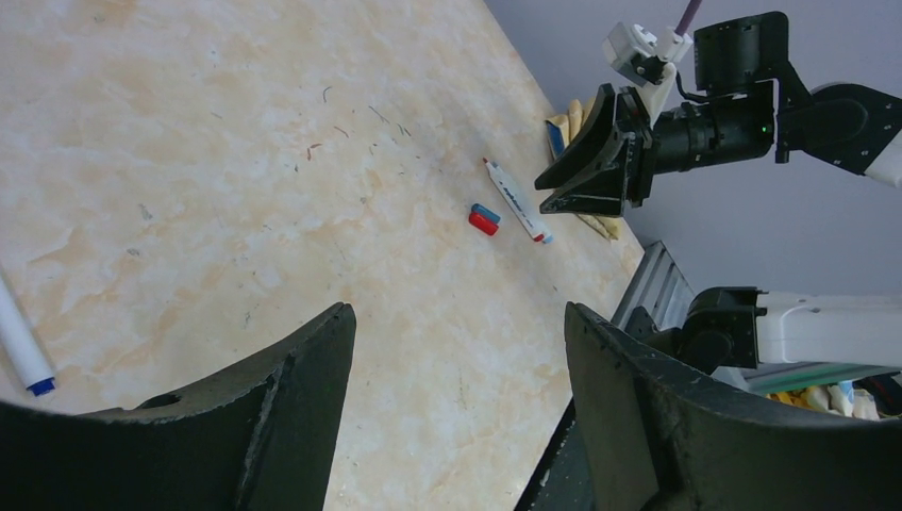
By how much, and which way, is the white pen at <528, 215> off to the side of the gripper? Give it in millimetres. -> Right 79 millimetres.
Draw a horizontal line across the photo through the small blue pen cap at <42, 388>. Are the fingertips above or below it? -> Above.
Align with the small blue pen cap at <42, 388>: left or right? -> Left.
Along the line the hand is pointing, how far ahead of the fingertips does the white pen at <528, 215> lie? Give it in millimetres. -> 294 millimetres.
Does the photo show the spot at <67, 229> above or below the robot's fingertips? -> Above.
